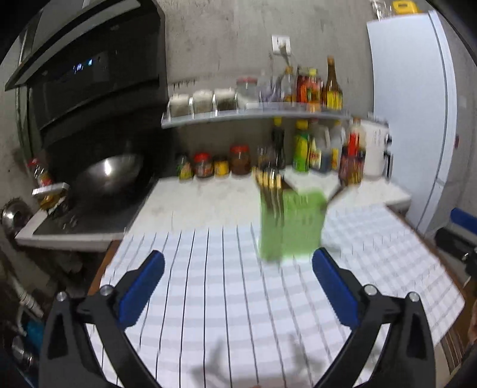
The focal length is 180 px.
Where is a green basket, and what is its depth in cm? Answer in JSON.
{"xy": [290, 235], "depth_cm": 36.3}
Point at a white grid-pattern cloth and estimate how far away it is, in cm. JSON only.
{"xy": [224, 318], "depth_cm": 27.9}
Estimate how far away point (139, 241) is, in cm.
47.1
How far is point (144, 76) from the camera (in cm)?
56.2
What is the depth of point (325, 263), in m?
0.091
